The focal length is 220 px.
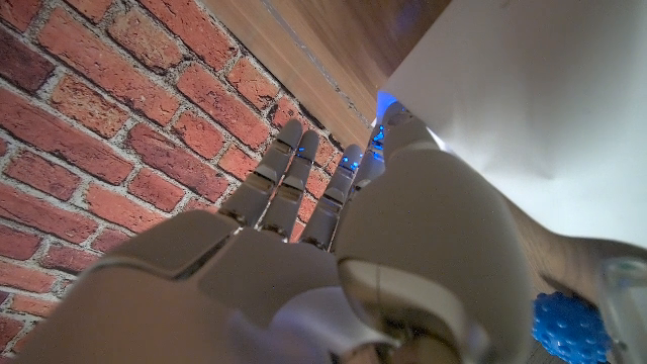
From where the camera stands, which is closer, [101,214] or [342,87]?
[342,87]

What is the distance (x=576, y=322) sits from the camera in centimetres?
22.0

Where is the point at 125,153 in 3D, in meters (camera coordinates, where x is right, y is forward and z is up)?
(-0.366, 0.408, 0.061)

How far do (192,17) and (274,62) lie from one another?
0.540ft

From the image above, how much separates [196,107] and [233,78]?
85 millimetres

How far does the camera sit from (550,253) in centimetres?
19.6

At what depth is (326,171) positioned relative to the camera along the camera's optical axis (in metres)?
0.57

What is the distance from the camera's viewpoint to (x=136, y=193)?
0.44 meters

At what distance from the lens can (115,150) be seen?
1.314 ft

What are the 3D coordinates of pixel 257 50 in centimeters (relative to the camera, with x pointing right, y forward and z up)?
(-11.4, 36.7, 21.1)

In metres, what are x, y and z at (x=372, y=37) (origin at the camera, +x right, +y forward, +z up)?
(0.026, 0.127, 0.079)

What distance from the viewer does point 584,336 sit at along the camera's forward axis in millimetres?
209

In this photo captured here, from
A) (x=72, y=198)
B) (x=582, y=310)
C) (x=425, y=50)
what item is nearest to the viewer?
(x=425, y=50)

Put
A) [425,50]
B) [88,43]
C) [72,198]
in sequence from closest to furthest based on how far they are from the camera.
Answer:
[425,50] → [88,43] → [72,198]

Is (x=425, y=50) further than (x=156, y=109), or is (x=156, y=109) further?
(x=156, y=109)

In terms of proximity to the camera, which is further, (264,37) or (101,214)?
(101,214)

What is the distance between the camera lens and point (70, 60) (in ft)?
1.12

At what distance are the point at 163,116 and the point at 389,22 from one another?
44.7 centimetres

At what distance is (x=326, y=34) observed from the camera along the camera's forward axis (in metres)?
0.16

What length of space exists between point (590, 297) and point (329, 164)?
45.8 cm

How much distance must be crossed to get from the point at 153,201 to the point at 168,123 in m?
0.15

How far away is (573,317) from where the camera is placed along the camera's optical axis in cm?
22.4

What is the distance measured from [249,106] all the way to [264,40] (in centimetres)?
18.0
